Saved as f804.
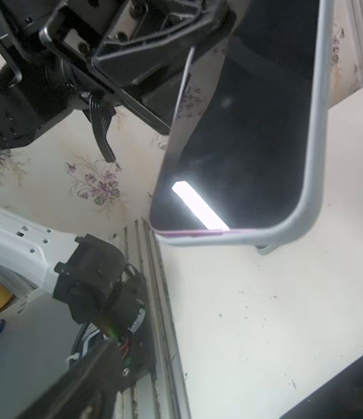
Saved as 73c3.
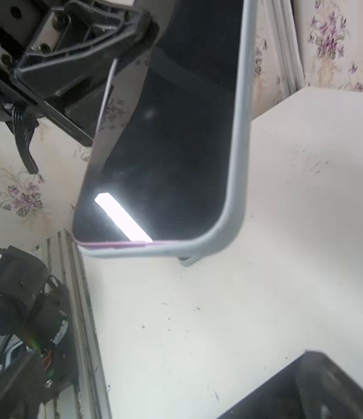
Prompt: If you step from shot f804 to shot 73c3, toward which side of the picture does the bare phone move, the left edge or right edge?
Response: Left edge.

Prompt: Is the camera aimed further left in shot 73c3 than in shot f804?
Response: No.

